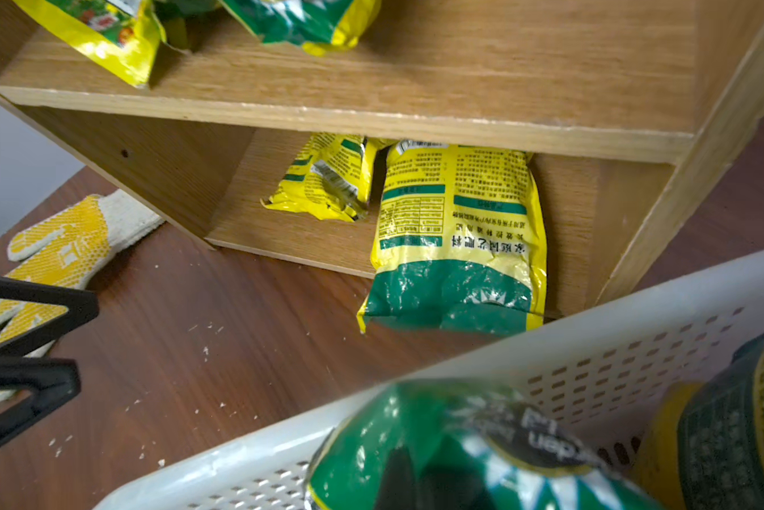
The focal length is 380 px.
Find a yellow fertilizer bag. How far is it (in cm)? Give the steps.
Location: (459, 249)
Opposite edges: (376, 234), (546, 247)
Apparent size = √((546 − 376)² + (247 − 234)²) = 170 px
True size ≈ 11.1 cm
Distance = focal length × true size / apparent size = 380 × 11.1 / 170 = 24.8 cm
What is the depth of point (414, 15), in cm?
14.0
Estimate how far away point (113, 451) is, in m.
0.279
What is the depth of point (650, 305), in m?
0.141
